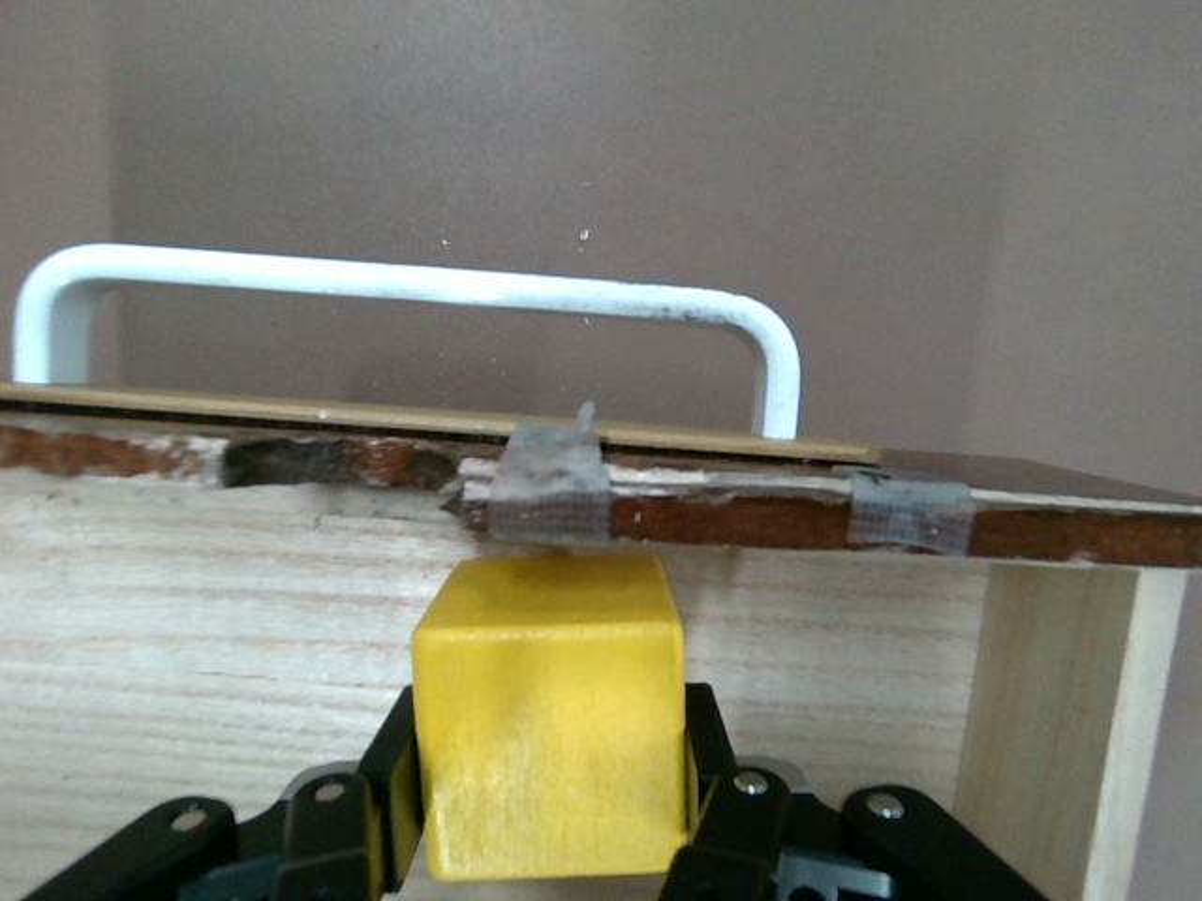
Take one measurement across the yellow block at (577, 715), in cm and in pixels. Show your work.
True size: about 5.1 cm
Edges: (415, 723), (685, 710)
Size in pixels = sqrt((685 - 415)^2 + (723 - 710)^2) = 270 px
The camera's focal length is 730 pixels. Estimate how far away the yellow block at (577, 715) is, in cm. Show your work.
Depth = focal length * true size / size in pixels = 730 * 5.1 / 270 = 13.8 cm
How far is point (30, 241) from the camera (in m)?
0.283
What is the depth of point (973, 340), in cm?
29.8
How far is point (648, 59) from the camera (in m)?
0.275
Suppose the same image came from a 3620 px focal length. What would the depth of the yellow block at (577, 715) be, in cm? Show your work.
Depth = focal length * true size / size in pixels = 3620 * 5.1 / 270 = 68.4 cm
